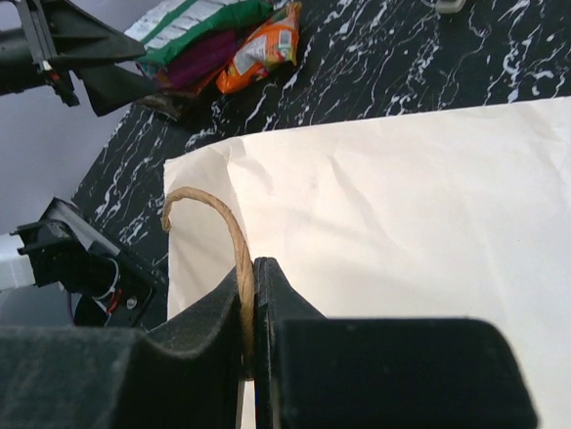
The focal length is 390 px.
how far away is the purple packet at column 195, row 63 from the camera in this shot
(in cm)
Roughly 59.6 cm.
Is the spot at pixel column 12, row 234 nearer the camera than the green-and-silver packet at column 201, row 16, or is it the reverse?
The spot at pixel column 12, row 234.
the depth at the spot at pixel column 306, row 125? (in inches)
I'd estimate 21.0 in.
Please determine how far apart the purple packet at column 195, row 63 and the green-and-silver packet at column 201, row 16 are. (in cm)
That's roughly 6.8 cm.
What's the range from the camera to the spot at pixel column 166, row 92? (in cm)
The camera is 65.5 cm from the spot at pixel column 166, row 92.
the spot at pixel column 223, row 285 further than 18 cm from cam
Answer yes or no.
no
